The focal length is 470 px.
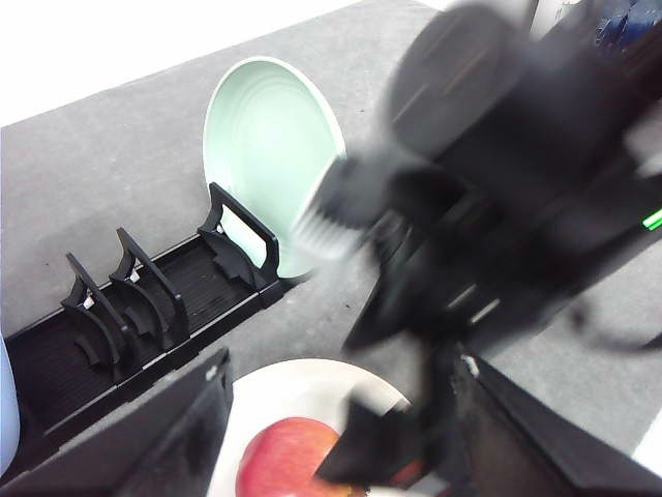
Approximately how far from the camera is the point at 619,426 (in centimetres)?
39.7

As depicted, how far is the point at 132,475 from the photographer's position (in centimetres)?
7.3

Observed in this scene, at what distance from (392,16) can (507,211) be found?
873mm

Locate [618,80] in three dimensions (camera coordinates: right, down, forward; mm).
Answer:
(83, -51, 143)

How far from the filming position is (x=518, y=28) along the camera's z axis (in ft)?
0.460

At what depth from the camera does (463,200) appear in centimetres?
16.9

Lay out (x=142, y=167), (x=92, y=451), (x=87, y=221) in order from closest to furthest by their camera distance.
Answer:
(x=92, y=451), (x=87, y=221), (x=142, y=167)

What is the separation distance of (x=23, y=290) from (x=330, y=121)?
350 millimetres

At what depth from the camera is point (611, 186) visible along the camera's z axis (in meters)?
0.154

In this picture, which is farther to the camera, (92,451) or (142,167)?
(142,167)

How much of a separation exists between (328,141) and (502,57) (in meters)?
0.258

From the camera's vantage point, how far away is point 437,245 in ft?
0.598

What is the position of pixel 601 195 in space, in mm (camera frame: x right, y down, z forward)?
(84, -17, 155)

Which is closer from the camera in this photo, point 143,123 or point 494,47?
point 494,47

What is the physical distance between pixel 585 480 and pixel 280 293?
0.408 metres

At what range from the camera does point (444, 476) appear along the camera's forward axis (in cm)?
19.2

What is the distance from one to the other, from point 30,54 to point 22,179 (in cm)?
18.0

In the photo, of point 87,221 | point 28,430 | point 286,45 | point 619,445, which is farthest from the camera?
point 286,45

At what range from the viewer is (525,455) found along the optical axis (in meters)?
0.083

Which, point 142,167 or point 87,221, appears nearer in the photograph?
point 87,221

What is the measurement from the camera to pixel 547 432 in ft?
0.281

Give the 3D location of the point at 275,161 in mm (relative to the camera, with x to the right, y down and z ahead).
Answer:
(-68, -86, 464)

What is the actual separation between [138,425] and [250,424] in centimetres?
31.9
